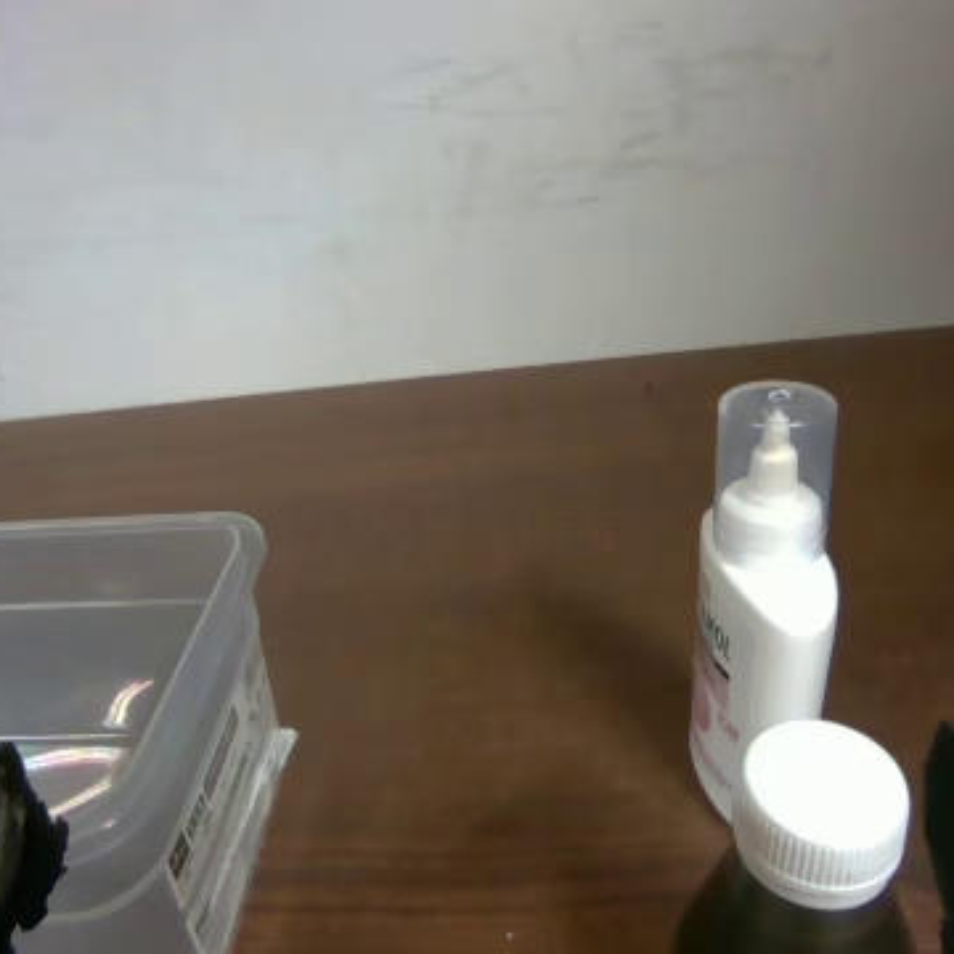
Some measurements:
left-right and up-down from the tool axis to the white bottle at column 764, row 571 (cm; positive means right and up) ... (8.5, -4.7)
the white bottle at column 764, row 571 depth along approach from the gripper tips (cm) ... 12.6
